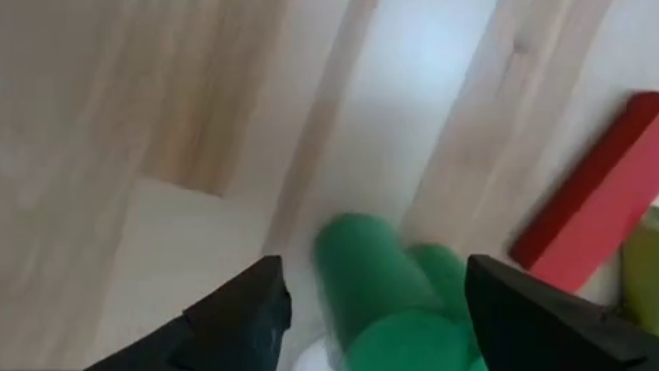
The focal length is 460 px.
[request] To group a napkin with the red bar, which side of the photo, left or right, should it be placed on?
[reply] right
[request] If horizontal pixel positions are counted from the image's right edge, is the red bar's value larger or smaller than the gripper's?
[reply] smaller
